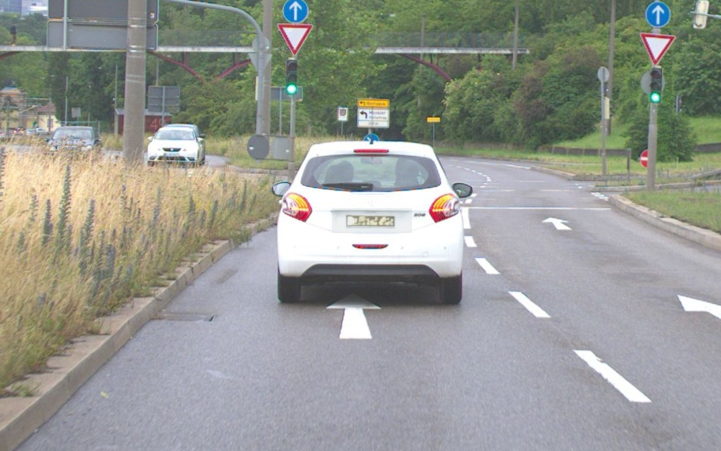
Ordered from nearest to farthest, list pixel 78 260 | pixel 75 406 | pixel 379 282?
pixel 75 406 → pixel 78 260 → pixel 379 282

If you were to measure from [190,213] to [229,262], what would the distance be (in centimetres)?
103

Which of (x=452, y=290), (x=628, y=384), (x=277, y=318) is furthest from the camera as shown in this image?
(x=452, y=290)

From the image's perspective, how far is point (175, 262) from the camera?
69.7 ft

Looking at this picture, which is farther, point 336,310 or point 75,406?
point 336,310

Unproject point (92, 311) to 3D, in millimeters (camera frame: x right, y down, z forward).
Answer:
(-1772, 564, 14911)

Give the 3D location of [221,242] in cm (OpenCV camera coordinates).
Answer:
(-165, 20, 2673)

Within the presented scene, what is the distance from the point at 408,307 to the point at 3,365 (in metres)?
8.92

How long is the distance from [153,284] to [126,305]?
1921mm

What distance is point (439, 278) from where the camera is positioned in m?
19.5

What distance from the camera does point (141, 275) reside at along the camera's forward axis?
18873 millimetres

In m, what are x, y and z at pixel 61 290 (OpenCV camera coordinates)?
(-1.94, 0.42, 14.62)

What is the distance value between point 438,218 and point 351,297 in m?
1.50

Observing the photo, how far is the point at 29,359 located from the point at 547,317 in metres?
6.83

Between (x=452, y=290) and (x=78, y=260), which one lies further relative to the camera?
(x=452, y=290)

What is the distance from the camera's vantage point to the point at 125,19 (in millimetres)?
41096

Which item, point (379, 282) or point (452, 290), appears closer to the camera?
point (379, 282)

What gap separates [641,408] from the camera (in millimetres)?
12542

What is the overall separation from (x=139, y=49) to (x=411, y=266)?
22461 mm

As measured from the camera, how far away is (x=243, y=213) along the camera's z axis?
29803mm

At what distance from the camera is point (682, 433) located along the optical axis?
11.6m

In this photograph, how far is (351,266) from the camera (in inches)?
750

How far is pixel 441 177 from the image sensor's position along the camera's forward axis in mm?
19098
